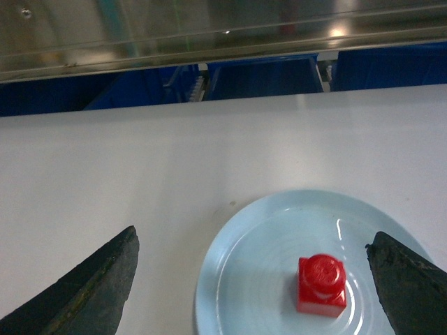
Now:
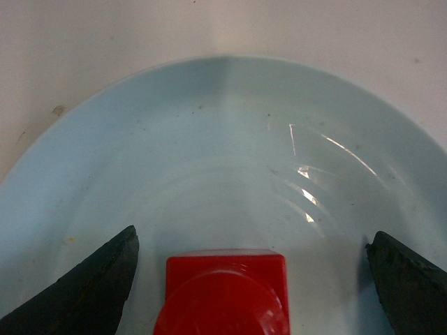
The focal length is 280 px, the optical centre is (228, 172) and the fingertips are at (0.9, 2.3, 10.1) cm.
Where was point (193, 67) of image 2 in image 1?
[301, 192]
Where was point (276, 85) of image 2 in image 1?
[338, 203]
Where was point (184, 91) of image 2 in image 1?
[295, 201]
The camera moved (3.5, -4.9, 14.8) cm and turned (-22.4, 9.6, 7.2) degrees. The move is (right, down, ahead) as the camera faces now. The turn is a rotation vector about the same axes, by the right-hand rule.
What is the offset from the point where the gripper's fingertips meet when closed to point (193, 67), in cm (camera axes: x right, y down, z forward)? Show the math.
In image 1: (301, 192)
Lens distortion: small
Corrected for the turn = (301, 192) rotated by (22.4, -9.6, -7.2) degrees = (250, 74)
Disparity in x = 250 - 193 = 57 px
Pixels from centre = 250 - 228 = 22 px
Depth = (focal length · move right - pixels from centre · move ahead) / disparity = (280 · 3.5 - 22 · 14.8) / 57 = (980 - 325.6) / 57 = 654.4 / 57 = 11.5 cm
Right of the camera = (x - centre x) · depth / focal length = (193 - 228) · 11.5 / 280 = -1.4 cm
Down from the camera = (y - centre y) · depth / focal length = (67 - 172) · 11.5 / 280 = -4.3 cm
From the fingertips = (right, down, depth) - fingertips = (-1.4, -4.3, 11.5) - (0.9, 2.3, 10.1) = (-2.3, -6.6, 1.4) cm
Between the fingers? no
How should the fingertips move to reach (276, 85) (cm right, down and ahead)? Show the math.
In image 1: (338, 203)
Lens distortion: small
Corrected for the turn = (338, 203) rotated by (22.4, -9.6, -7.2) degrees = (286, 81)
Disparity in x = 286 - 276 = 10 px
Pixels from centre = 286 - 228 = 58 px
Depth = (focal length · move right - pixels from centre · move ahead) / disparity = (280 · 3.5 - 58 · 14.8) / 10 = (980 - 858.4) / 10 = 121.6 / 10 = 12.2 cm
Right of the camera = (x - centre x) · depth / focal length = (276 - 228) · 12.2 / 280 = 2.1 cm
Down from the camera = (y - centre y) · depth / focal length = (85 - 172) · 12.2 / 280 = -3.8 cm
From the fingertips = (right, down, depth) - fingertips = (2.1, -3.8, 12.2) - (0.9, 2.3, 10.1) = (1.2, -6.1, 2.1) cm
Between the fingers? no
